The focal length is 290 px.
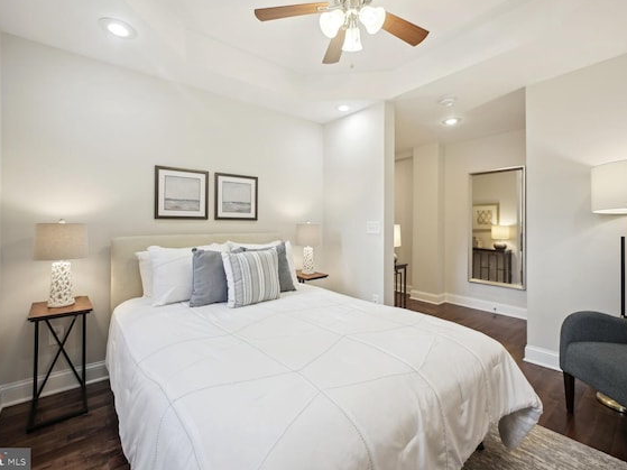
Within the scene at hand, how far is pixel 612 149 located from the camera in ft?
7.83

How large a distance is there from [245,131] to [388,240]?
78.7 inches

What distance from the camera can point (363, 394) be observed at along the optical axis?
0.98 metres

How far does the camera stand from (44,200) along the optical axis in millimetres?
2184

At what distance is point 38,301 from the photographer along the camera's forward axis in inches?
85.4

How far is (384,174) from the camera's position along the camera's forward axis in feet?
10.3

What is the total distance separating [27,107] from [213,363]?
2428mm

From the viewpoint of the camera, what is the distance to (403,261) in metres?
5.59

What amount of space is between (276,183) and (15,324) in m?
2.56

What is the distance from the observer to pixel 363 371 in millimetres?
1116

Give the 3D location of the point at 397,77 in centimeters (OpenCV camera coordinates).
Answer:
(86, -160, 296)

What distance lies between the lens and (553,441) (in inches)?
68.3

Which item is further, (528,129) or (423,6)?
(528,129)

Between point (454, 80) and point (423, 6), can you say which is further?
point (454, 80)

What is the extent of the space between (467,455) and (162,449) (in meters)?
1.13

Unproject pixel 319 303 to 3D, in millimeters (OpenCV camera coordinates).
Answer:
(41, 504, 2153)

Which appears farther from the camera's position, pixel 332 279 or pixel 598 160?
pixel 332 279

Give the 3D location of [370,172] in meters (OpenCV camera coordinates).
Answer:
(0.65, -0.71, 3.29)

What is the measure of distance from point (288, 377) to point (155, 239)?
2.02 metres

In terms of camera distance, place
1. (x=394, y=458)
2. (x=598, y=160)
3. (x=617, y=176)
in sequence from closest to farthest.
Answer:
(x=394, y=458), (x=617, y=176), (x=598, y=160)

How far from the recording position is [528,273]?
2834 mm

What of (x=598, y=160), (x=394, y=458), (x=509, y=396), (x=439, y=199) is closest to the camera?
(x=394, y=458)

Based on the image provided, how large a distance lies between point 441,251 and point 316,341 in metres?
4.11
